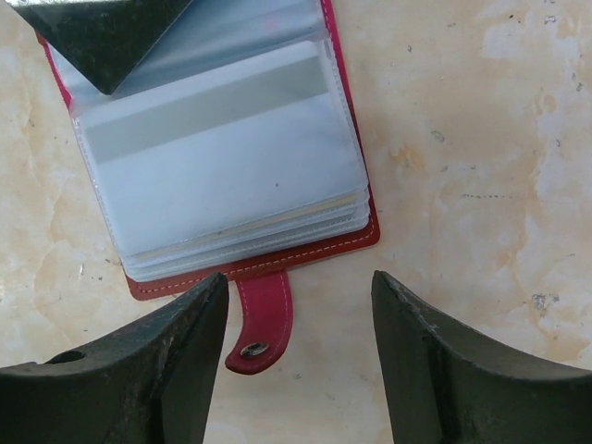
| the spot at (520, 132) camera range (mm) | 155 |
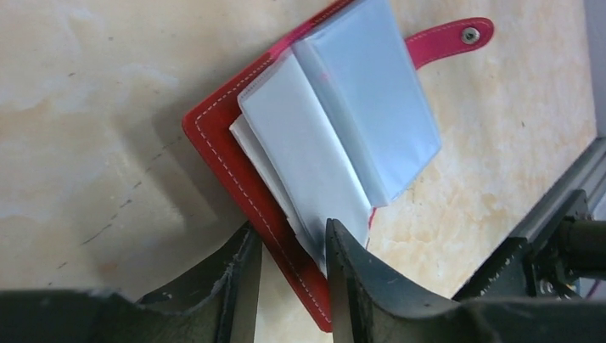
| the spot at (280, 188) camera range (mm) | 132 |
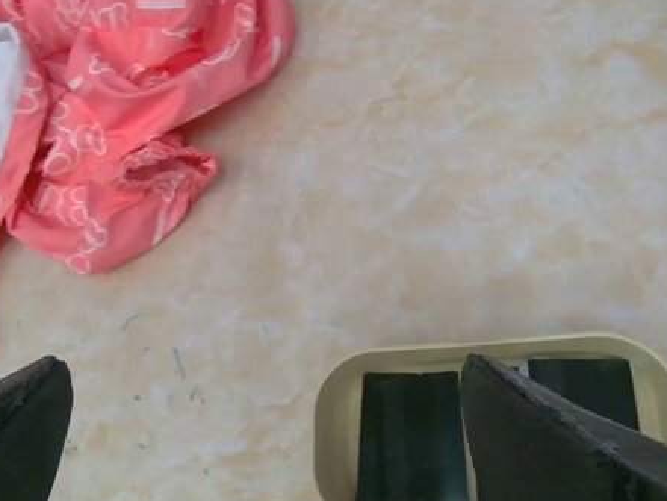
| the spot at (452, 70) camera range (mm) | 489 |
